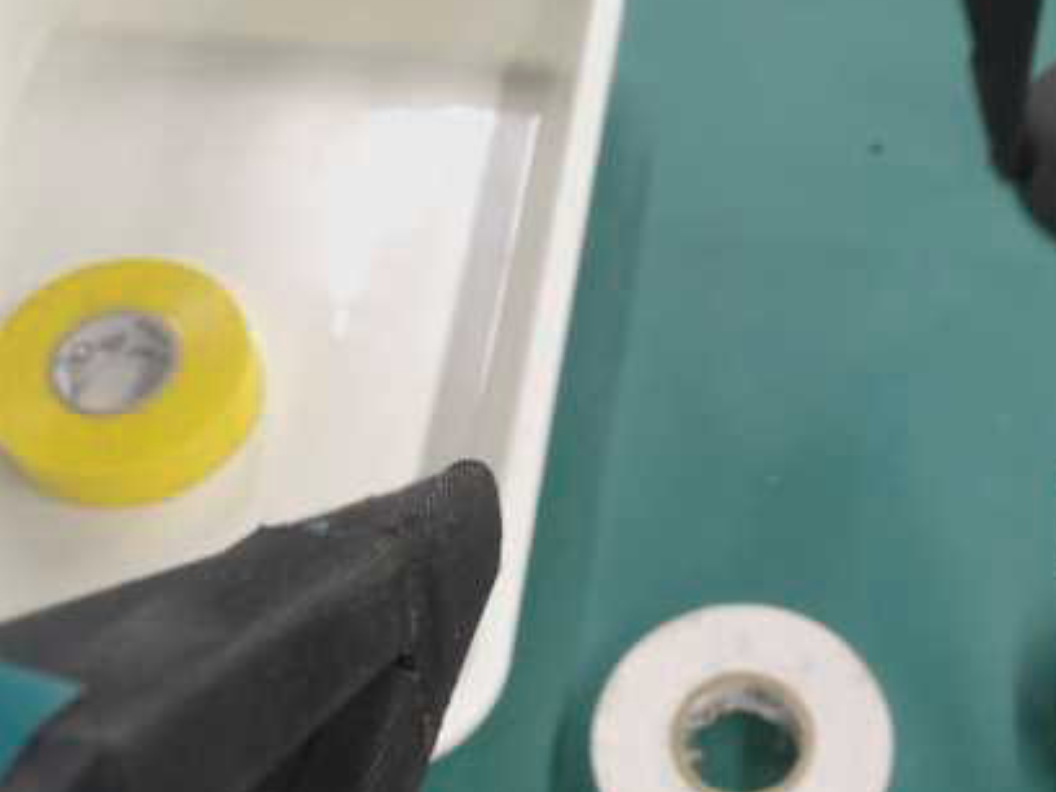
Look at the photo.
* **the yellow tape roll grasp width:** 7.4 centimeters
